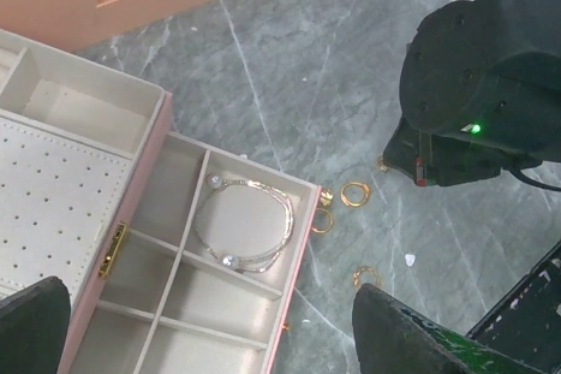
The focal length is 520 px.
Is the gripper on the left-hand side of the gold jewelry at pixel x=350, y=202?
1) No 2) Yes
-> 2
If we drive the gripper forward 30 centimetres, do the fingertips stop short of the point where they'd be even with the gold jewelry at pixel x=350, y=202?
1) No 2) Yes
-> 1
